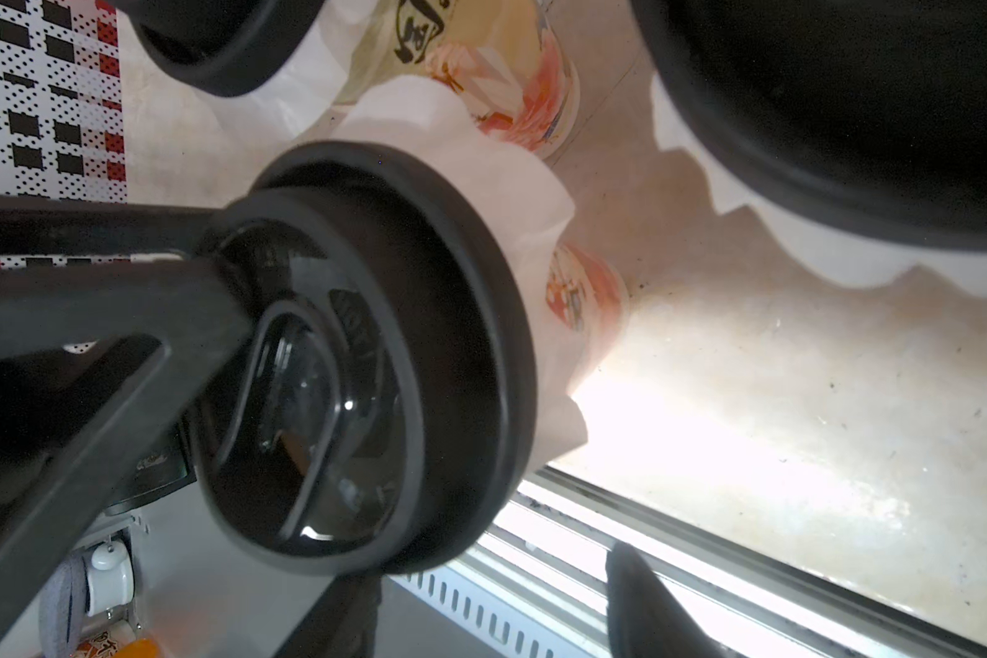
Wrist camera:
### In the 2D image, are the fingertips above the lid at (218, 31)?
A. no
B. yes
A

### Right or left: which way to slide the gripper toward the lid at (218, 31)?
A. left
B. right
A

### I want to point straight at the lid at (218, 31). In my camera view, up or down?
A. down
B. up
B

